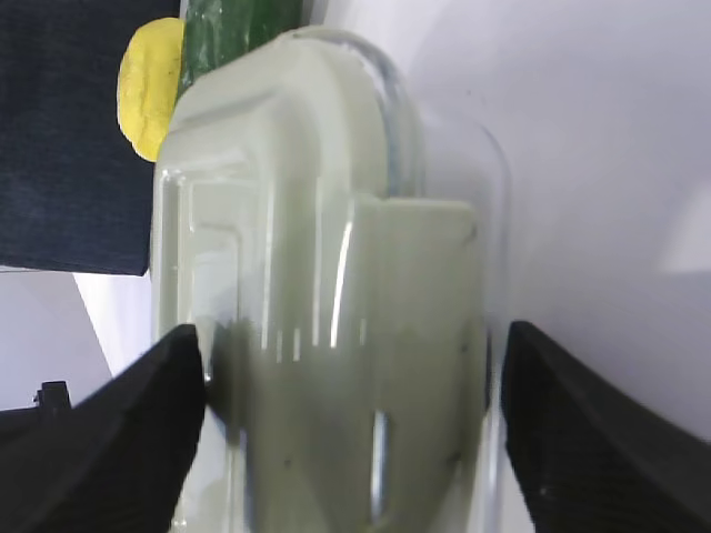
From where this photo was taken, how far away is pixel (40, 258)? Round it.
0.33 m
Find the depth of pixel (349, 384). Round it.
0.09 m
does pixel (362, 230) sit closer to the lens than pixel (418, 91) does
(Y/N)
Y
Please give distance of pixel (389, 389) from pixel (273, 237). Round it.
0.03 m
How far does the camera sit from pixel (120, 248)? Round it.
0.35 m
